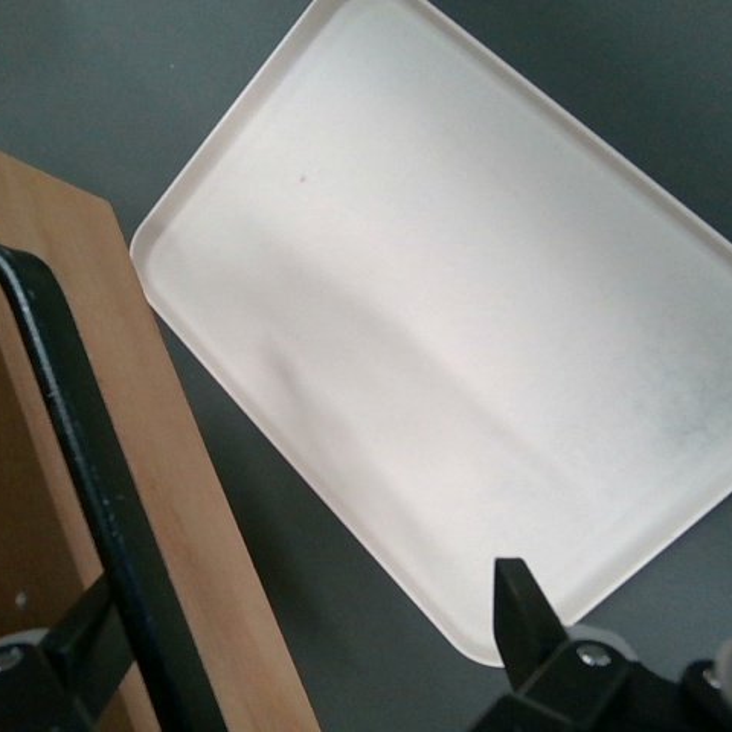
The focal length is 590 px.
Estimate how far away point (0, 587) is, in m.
0.132
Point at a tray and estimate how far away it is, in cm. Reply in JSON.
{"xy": [496, 351], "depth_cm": 36.3}
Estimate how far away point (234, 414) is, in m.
0.412
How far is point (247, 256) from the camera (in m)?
0.411
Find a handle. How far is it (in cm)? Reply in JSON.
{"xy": [86, 458], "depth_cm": 11.8}
